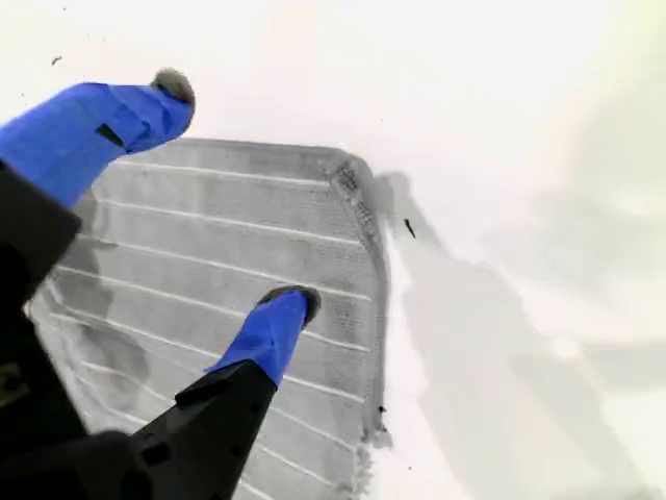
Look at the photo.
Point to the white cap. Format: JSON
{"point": null}
